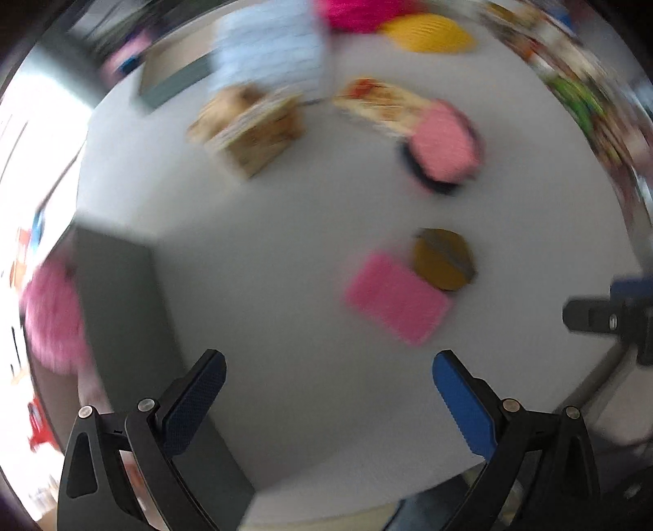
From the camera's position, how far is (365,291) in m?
0.18

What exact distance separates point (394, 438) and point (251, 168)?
25.9 centimetres

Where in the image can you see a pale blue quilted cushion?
(269,53)

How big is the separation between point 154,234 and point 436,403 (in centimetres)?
30.8

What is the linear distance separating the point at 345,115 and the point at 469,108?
14.1cm

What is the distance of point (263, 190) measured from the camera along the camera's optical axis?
202 mm

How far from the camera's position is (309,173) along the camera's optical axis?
0.20 m

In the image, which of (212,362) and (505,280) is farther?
(505,280)

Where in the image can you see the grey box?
(122, 302)

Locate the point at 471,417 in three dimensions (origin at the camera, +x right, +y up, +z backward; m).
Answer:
(0.050, -0.049, -0.067)

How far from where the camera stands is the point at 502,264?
18.7cm

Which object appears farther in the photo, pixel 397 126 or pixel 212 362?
pixel 397 126

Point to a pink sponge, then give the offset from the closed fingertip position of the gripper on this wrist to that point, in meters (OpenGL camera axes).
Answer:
(398,297), offset (0.050, 0.021, -0.045)

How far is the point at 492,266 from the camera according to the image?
0.614 feet

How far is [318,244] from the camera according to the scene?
0.640ft

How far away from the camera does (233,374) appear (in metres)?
0.19

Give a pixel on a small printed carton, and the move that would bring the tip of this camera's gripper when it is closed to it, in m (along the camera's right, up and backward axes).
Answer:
[253,130], offset (-0.056, 0.144, -0.028)

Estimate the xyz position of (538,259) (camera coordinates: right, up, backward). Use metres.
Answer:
(0.209, 0.018, -0.185)

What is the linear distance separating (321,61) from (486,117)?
0.642ft

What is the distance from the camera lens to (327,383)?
0.610ft
